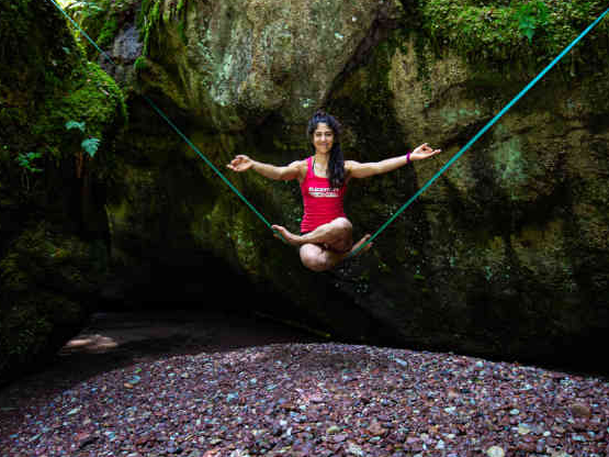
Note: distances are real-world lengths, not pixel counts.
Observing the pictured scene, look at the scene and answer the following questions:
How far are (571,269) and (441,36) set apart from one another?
2.32 m

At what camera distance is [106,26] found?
23.5 feet

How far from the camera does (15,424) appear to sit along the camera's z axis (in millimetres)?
4365

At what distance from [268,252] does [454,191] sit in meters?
2.71

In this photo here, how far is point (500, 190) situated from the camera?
4.51 meters

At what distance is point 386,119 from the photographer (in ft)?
16.3

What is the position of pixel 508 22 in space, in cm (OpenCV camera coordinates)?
(173, -175, 415)

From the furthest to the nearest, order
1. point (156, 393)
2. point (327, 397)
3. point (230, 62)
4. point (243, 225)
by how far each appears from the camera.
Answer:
point (243, 225)
point (230, 62)
point (156, 393)
point (327, 397)

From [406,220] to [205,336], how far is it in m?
3.54

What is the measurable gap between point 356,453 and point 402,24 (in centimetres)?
364

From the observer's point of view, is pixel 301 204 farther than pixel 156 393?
Yes

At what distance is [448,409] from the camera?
3565 mm

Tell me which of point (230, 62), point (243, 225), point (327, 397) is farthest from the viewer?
point (243, 225)

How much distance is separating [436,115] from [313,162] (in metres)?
1.23

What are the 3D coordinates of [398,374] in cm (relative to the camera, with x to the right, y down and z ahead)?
(79, 116, 431)

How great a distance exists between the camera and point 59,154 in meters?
5.26

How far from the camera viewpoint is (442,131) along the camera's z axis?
4.67 m

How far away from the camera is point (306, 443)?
325 centimetres

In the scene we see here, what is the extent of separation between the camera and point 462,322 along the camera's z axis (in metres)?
5.14

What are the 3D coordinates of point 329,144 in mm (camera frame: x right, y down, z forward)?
(255, -817, 4844)

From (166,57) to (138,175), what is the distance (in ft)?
6.43

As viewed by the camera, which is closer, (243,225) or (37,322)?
(37,322)

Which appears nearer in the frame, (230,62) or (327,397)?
(327,397)
